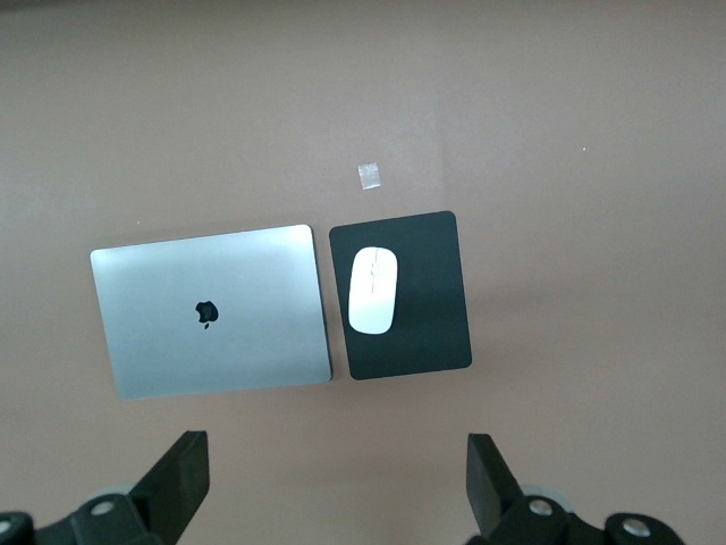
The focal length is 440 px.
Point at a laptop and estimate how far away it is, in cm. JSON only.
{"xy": [218, 312], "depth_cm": 58.7}
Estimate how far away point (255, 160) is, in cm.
56.5
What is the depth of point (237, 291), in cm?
58.1
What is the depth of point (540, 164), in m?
0.543
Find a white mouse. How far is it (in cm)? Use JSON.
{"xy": [374, 275], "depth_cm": 55.7}
